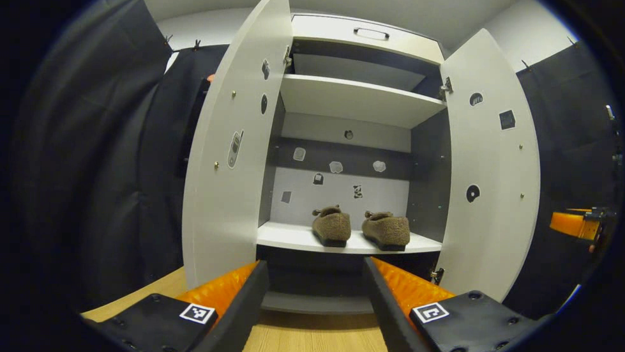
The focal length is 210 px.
How far is pixel (391, 32) from me, looking through this camera? In m, please. Round it.

0.43

camera-to-pixel (162, 176) minus camera-to-pixel (348, 31)? In m, please. Round it.

0.37

How far from the camera would you say pixel (332, 156) is? In m, please. Round it.

0.67

I want the one farther from the camera, pixel (168, 248) or pixel (487, 158).

pixel (168, 248)

Please give distance of pixel (168, 248) from pixel (162, 176). In m, please. Round it.

0.42

Distance of pixel (221, 24) relative to pixel (332, 156)? In m, please. Round it.

1.22

